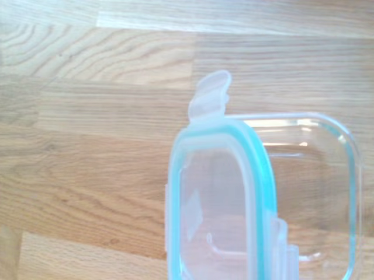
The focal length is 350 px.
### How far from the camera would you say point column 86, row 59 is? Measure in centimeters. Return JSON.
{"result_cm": 33.9}

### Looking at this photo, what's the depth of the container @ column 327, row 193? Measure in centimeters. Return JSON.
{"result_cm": 28.5}

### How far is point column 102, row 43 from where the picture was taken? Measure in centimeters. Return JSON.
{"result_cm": 33.6}

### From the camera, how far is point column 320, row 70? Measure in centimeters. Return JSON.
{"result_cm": 28.9}

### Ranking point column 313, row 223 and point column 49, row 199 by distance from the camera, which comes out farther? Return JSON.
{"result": "point column 49, row 199"}

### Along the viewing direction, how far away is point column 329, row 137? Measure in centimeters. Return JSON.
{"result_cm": 28.5}

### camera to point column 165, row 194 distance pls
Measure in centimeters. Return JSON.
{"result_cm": 31.6}

